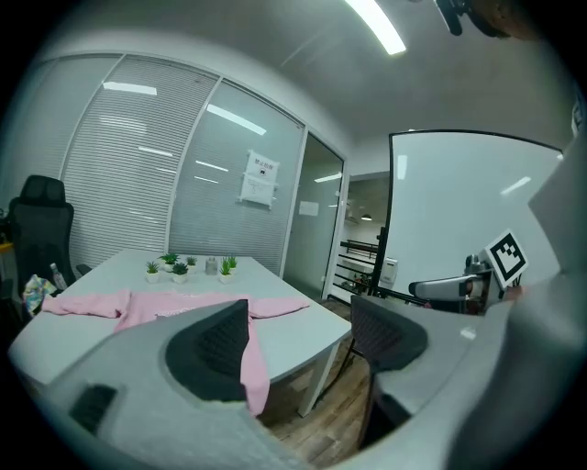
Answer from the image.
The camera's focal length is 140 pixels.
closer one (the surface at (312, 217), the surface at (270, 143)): the surface at (270, 143)
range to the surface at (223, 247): 1.11 meters
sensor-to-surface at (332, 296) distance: 2.16 meters
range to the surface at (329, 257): 2.21 meters
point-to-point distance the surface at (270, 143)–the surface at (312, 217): 1.11 meters
